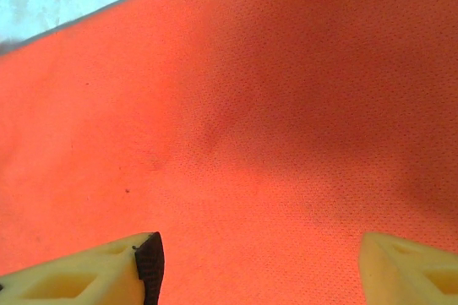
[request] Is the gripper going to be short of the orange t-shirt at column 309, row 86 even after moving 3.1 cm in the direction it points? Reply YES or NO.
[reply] YES
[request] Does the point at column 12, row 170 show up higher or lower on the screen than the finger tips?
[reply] The point at column 12, row 170 is higher in the picture.
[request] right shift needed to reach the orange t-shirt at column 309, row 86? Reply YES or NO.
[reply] YES
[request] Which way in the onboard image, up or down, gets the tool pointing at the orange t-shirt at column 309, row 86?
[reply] It's up.
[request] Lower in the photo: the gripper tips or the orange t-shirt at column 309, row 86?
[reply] In the photo, the gripper tips appear lower than the orange t-shirt at column 309, row 86.
